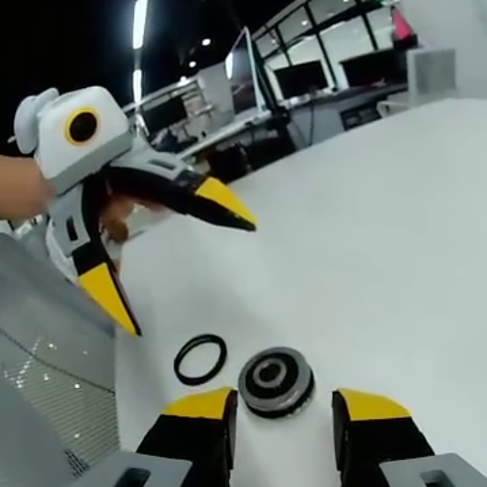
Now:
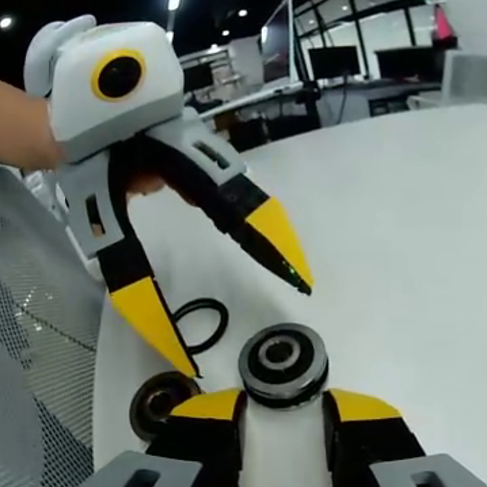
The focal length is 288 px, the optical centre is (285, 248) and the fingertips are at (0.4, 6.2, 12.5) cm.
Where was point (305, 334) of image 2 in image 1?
[291, 354]
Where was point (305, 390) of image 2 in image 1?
[294, 402]
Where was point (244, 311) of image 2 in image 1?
[240, 340]
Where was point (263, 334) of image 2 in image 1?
[257, 358]
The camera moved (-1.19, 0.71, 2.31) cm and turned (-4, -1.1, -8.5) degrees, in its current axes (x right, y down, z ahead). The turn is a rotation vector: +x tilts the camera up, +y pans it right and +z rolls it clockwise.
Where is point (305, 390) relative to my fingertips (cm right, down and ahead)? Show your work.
Match in image 1: (294, 402)
Lens distortion: too large to triangulate
Estimated depth ≈ 11.6 cm
Right of the camera ≈ 0.9 cm
Down from the camera ≈ 6.3 cm
Offset = (right, down, depth) − fingertips = (0.9, 6.3, 11.6) − (0.4, 6.2, 12.5) = (0.5, 0.1, -0.9) cm
Is that point where the fingertips would close? yes
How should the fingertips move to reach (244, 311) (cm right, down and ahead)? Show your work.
Match in image 1: (240, 340)
Lens distortion: too large to triangulate
Estimated depth ≈ 18.5 cm
Right of the camera ≈ -2.7 cm
Down from the camera ≈ 4.2 cm
Offset = (right, down, depth) − fingertips = (-2.7, 4.2, 18.5) − (0.4, 6.2, 12.5) = (-3.1, -2.0, 6.0) cm
Is that point where the fingertips would close? no
